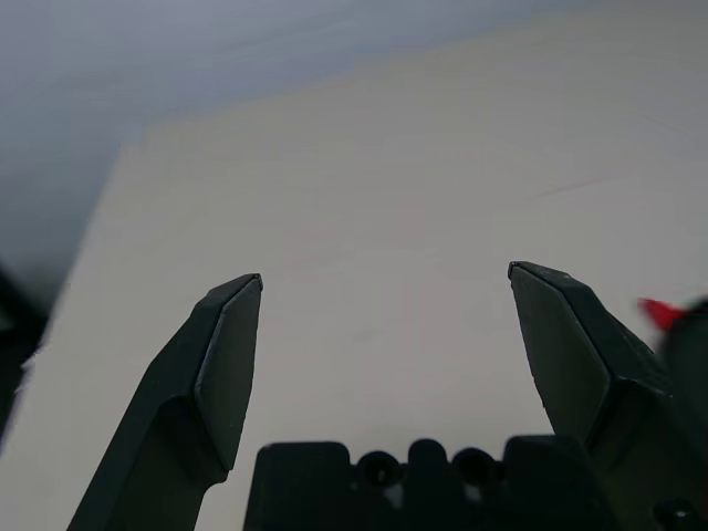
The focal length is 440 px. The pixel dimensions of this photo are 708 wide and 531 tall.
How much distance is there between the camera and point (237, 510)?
24.8 cm

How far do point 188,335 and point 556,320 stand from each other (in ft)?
0.26

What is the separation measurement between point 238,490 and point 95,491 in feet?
0.72

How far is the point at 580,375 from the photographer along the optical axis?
0.282 feet

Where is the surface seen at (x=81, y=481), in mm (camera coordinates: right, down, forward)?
(-171, 134, 272)

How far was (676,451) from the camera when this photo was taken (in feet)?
0.22

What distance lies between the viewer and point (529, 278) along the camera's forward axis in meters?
0.11

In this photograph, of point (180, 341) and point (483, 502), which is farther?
point (180, 341)

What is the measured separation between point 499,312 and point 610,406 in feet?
0.87

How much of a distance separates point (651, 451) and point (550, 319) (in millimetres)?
34

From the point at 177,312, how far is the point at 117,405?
94 mm

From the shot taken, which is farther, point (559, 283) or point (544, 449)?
point (559, 283)

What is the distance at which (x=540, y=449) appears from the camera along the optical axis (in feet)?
0.21

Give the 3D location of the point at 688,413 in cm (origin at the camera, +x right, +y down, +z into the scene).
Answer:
(5.3, 2.3, 6.9)

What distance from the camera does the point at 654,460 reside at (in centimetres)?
7.1

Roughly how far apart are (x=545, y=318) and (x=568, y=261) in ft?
0.96

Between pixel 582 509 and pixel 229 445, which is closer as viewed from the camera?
pixel 582 509

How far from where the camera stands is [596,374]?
8.0 centimetres

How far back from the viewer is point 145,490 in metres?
0.07

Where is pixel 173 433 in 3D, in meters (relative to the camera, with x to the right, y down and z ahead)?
(-0.032, 0.029, 0.077)

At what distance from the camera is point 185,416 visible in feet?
0.26
